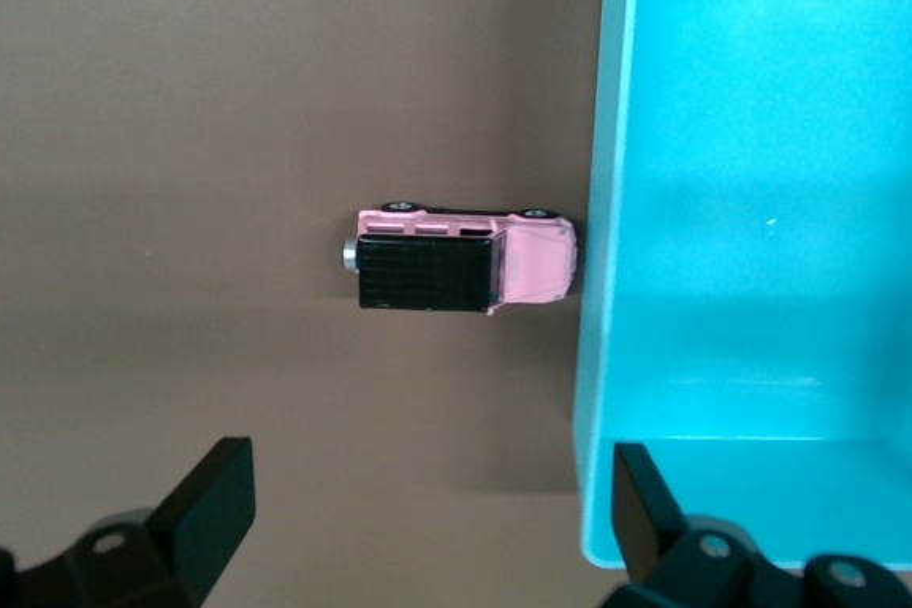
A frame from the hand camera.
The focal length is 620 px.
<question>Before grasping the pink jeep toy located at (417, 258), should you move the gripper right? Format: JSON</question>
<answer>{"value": false}</answer>
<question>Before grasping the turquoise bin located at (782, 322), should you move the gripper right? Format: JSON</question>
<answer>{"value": true}</answer>
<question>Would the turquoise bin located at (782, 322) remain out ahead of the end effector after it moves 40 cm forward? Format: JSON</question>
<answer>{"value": false}</answer>
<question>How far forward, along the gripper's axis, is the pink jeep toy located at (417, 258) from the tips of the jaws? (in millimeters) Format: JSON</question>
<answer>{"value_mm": 175}</answer>
